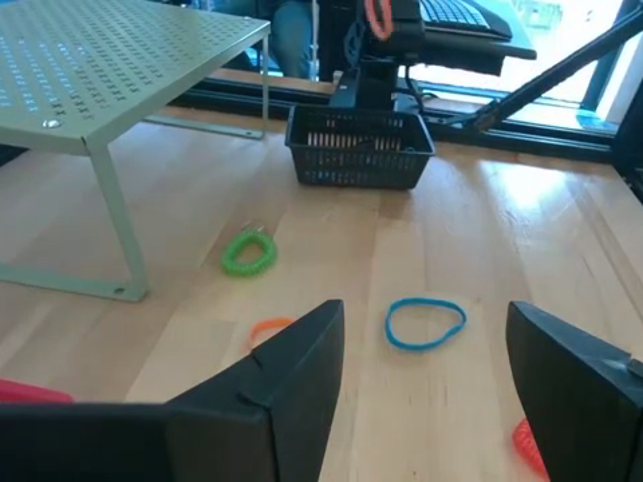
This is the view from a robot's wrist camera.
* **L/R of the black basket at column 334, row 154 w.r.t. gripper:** left
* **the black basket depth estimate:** 44 centimetres
